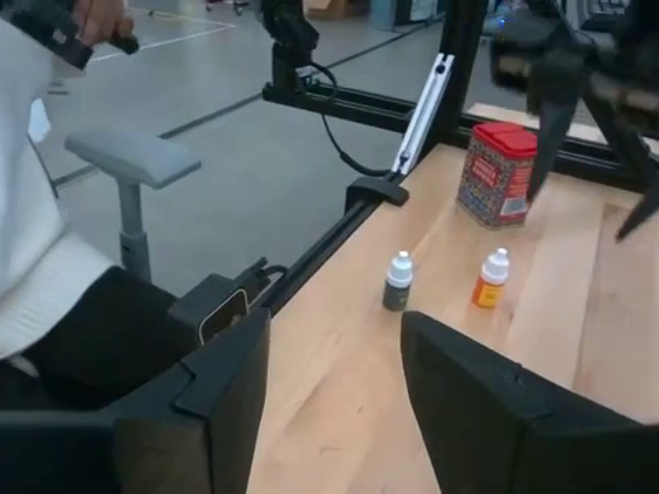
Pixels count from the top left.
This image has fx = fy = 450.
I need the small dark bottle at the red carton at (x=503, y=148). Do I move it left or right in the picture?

right

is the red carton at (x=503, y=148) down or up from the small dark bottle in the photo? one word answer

up

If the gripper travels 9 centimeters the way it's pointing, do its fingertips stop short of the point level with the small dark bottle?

yes

